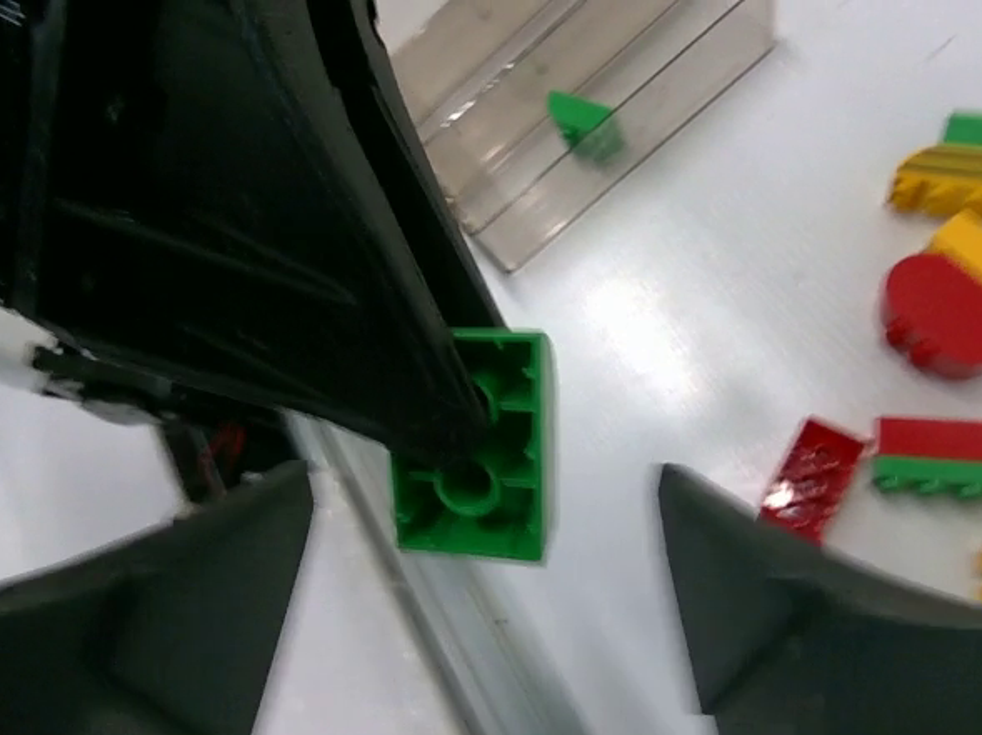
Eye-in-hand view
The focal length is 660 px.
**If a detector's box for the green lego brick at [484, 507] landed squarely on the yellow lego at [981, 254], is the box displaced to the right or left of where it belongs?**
right

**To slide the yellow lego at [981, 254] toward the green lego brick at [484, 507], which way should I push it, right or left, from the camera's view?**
left

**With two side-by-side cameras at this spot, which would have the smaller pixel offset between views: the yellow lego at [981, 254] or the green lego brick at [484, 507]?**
the yellow lego

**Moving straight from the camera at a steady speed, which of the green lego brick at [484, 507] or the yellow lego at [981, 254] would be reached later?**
the yellow lego

